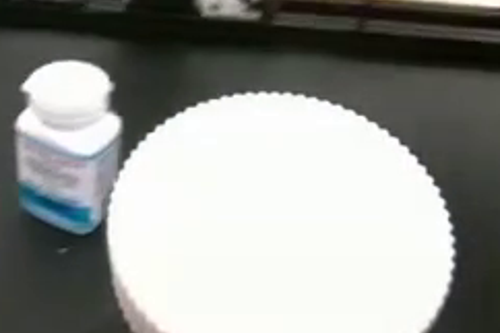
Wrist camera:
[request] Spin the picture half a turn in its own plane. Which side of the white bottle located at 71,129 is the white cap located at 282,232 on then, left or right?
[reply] left
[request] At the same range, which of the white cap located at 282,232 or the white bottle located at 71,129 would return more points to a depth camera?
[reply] the white bottle
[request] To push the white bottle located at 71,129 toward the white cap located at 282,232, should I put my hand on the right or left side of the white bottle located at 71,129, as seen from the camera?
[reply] left
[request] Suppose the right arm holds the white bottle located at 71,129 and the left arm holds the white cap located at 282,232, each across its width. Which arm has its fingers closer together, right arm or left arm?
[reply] left arm
